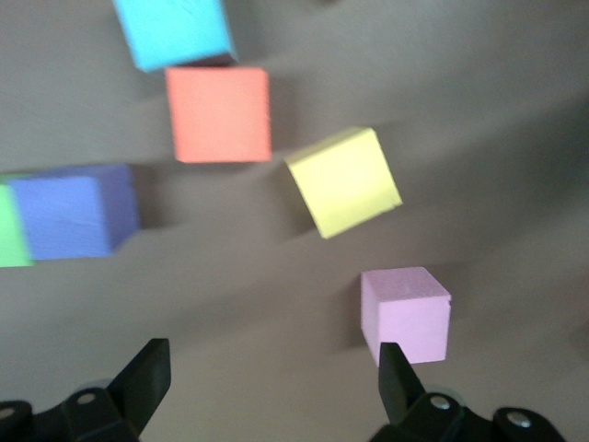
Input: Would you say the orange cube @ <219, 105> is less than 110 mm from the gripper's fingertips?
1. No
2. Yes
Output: 1
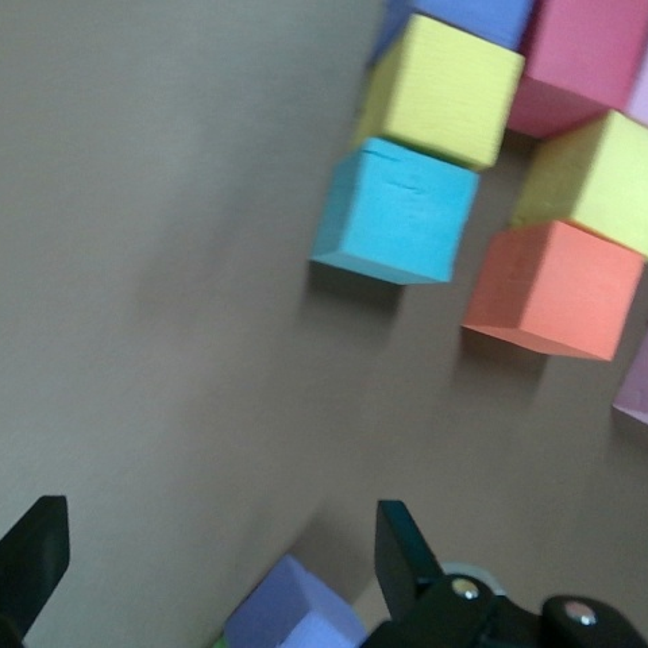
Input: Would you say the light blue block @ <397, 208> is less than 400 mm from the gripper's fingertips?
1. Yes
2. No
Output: 1
